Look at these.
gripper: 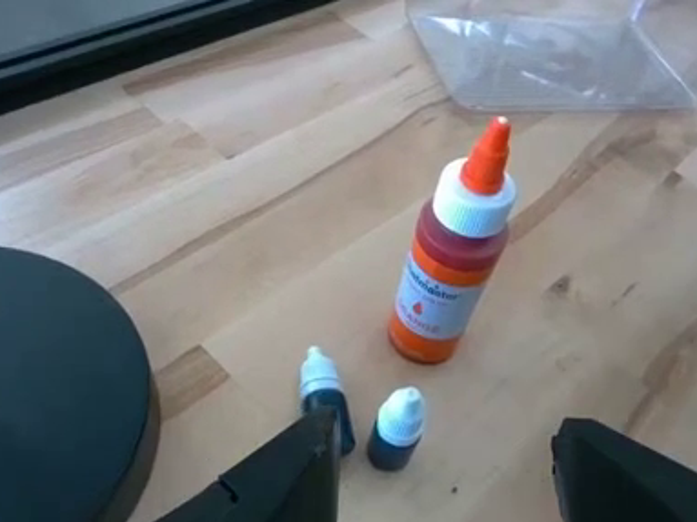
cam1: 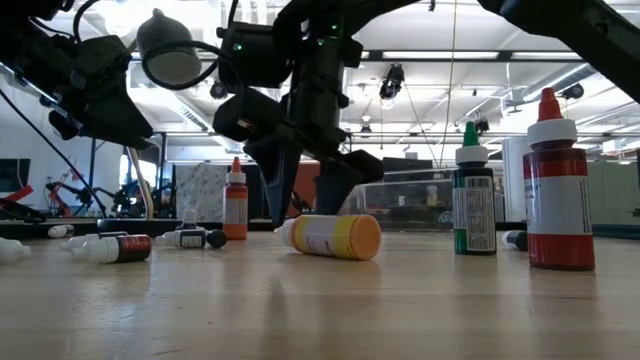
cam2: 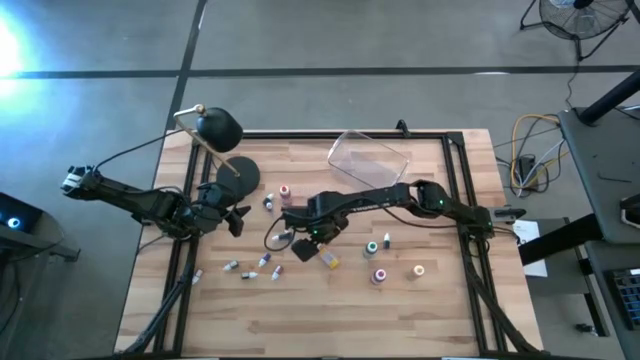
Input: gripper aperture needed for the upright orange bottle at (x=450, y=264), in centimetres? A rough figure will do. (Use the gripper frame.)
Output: 4
